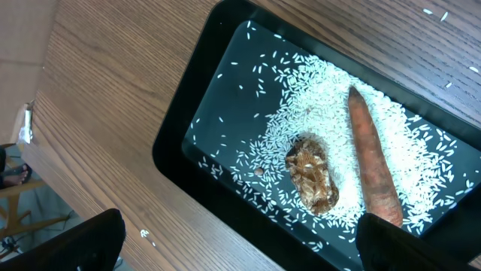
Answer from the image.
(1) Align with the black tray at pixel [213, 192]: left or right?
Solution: left
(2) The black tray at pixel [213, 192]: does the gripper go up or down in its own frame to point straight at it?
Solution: down
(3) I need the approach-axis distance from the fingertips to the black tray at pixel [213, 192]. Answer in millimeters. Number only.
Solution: 147
